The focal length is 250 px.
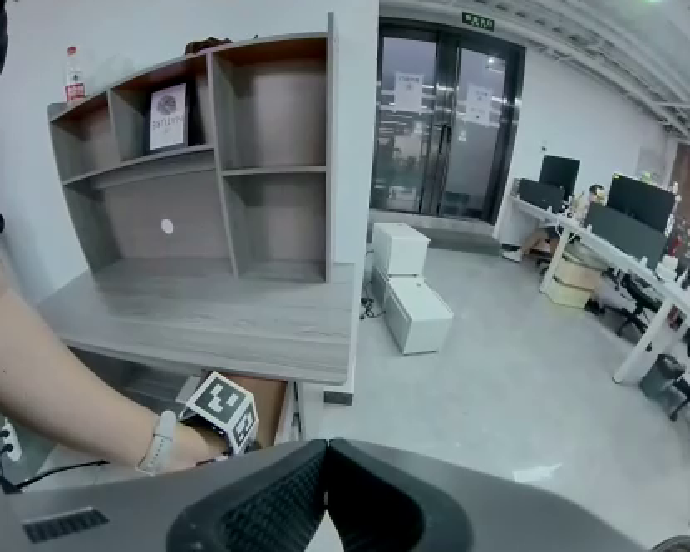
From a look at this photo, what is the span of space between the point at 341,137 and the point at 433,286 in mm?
1855

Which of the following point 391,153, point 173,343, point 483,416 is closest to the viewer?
point 173,343

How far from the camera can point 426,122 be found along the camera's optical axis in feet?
9.499

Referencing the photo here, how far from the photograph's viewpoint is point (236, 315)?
1.672ft

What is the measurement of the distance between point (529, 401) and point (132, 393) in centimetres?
199.6

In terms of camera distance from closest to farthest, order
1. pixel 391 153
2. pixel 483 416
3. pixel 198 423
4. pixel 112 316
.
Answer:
pixel 198 423
pixel 112 316
pixel 483 416
pixel 391 153

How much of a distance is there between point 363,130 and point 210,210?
0.496 meters

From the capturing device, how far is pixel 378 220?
11.064ft

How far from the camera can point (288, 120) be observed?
0.607 m

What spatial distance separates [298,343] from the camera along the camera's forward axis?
44.3cm

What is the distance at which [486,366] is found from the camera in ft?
4.524

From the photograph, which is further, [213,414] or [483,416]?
[483,416]

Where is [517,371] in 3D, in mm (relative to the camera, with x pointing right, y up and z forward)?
(1098, -557, 1345)

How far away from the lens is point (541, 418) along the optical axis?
40.77 inches

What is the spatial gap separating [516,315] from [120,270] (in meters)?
2.561

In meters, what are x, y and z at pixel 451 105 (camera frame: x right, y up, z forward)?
(1.302, 2.104, 2.766)

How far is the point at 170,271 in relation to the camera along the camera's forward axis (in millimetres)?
687

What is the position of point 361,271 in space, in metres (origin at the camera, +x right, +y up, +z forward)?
(0.053, 0.014, 0.795)

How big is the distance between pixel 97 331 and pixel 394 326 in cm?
147.7

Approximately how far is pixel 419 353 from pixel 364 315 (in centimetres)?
49.2

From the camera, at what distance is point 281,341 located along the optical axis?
1.460ft

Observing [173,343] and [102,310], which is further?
[102,310]

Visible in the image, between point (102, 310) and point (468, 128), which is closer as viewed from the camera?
point (102, 310)
